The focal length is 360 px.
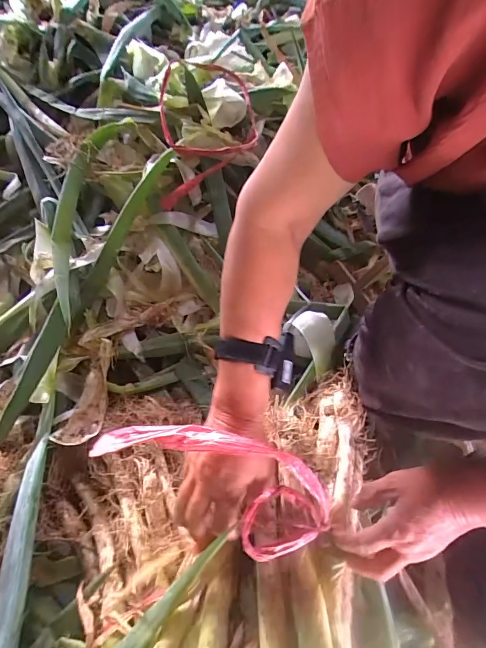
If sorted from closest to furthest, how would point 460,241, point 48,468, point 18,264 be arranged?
point 460,241 → point 48,468 → point 18,264

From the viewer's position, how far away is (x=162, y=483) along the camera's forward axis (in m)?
0.483

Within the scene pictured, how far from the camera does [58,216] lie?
66.2 cm

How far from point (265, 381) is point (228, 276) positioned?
0.368ft

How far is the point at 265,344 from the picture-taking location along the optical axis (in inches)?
14.20

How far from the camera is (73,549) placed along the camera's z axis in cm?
48.3

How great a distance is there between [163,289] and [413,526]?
51.5 centimetres

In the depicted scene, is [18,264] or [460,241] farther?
[18,264]

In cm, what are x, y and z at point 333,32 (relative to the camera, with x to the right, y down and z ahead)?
(4.7, -15.2, 18.8)

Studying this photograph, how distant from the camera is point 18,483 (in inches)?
18.90

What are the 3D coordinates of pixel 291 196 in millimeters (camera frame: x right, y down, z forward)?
(40, -105, 297)

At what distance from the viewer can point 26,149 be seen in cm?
76.2

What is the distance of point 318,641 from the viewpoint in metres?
0.311

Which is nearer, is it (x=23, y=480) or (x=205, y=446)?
(x=205, y=446)

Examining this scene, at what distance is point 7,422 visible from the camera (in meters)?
0.543

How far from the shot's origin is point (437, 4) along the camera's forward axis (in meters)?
0.152

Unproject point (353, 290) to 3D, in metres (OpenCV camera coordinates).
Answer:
(0.211, -0.063, 0.688)

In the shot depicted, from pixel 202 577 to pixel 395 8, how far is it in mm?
441

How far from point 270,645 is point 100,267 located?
1.984 ft

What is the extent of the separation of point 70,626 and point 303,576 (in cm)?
29.0

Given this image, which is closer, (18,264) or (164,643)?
(164,643)

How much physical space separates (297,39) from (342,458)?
52.73 inches

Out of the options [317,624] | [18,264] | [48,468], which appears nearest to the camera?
[317,624]
